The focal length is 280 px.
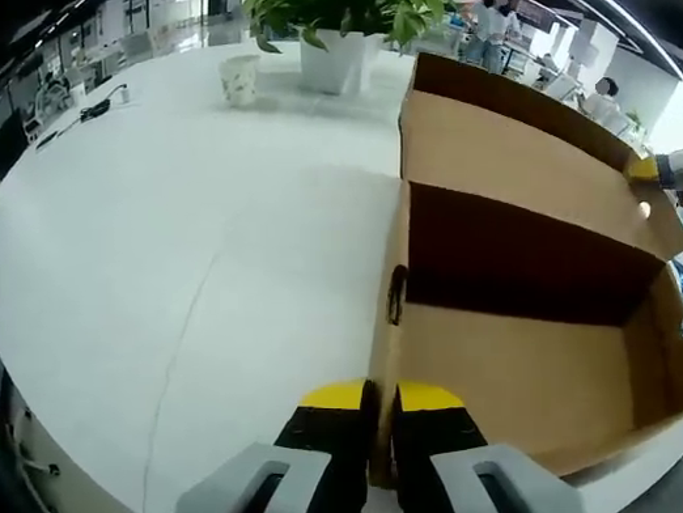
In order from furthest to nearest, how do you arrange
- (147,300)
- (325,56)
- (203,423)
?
(325,56) > (147,300) > (203,423)

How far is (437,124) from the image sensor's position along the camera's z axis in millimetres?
196

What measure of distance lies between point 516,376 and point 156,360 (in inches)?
10.60

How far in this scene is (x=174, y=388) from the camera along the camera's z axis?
152mm

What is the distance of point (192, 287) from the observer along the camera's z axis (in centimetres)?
20.0

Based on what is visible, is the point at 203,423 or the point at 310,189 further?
the point at 310,189

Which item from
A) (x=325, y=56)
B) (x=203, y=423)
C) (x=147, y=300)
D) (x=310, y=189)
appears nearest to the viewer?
(x=203, y=423)

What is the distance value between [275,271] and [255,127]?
0.249 m

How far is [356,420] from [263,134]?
359mm

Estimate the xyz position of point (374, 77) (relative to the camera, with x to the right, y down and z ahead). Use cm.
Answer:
(6.5, -41.0, 53.7)

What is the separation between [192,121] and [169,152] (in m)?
0.096

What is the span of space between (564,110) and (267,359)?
0.354m

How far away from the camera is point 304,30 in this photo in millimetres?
314

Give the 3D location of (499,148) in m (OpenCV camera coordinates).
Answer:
(0.126, -0.090, 0.187)

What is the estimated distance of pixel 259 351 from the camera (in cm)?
17.6

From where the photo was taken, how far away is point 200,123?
36.4cm

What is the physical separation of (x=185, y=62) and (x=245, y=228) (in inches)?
37.02

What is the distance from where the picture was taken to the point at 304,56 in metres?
0.399

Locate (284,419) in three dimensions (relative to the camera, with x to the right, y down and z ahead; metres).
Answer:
(-0.038, 0.101, 0.150)

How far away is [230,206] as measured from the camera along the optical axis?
0.839ft

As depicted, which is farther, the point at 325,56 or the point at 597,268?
the point at 325,56

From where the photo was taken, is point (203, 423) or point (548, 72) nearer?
point (203, 423)

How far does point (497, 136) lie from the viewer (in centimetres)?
19.4
